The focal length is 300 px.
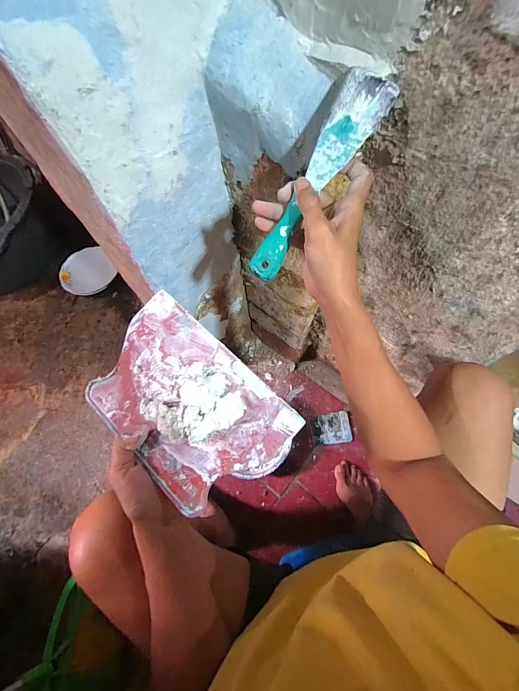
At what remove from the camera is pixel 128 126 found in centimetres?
28.2

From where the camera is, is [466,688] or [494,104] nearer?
[466,688]

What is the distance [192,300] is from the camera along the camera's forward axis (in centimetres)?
55.6

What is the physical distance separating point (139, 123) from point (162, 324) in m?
0.20

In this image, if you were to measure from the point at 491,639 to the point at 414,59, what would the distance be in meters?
0.41

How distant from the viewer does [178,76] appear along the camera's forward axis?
0.967 ft

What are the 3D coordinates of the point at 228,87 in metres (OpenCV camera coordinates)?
(-0.033, -0.271, 0.310)

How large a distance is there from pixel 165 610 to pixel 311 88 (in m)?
0.54

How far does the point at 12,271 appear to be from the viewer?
979 millimetres

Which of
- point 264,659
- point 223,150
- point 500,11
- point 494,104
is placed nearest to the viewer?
point 500,11

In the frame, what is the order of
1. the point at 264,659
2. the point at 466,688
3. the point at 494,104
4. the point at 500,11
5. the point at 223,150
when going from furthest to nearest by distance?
the point at 223,150 > the point at 264,659 > the point at 494,104 > the point at 500,11 > the point at 466,688

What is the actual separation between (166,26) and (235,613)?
61.5 centimetres

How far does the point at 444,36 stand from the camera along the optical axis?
0.22 metres

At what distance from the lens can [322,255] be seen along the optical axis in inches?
10.30

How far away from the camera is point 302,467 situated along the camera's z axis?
2.502ft

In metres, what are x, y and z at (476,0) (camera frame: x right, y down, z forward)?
(0.149, -0.237, 0.202)

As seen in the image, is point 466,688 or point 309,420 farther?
point 309,420

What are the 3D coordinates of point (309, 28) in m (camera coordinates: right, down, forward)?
(0.047, -0.295, 0.275)

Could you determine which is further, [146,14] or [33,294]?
[33,294]

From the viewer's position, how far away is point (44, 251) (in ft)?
3.50

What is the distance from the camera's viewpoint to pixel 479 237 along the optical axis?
12.38 inches

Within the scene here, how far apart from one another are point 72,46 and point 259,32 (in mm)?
172

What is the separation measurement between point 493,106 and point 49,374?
1.10 meters
